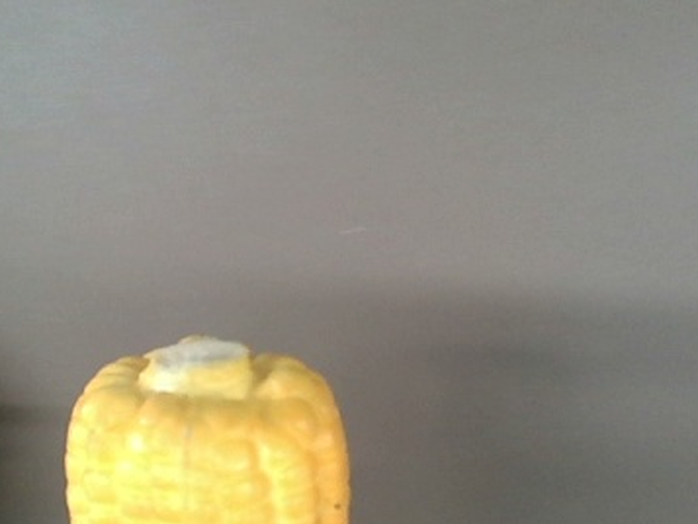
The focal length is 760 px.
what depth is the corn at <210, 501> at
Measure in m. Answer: 0.108
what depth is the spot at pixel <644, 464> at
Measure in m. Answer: 0.334
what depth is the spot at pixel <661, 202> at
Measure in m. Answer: 0.323
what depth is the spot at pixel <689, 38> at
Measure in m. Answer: 0.317
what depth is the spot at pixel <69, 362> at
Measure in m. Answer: 0.314
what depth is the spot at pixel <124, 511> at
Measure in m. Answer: 0.111
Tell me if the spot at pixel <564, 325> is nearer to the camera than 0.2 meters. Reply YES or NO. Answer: NO
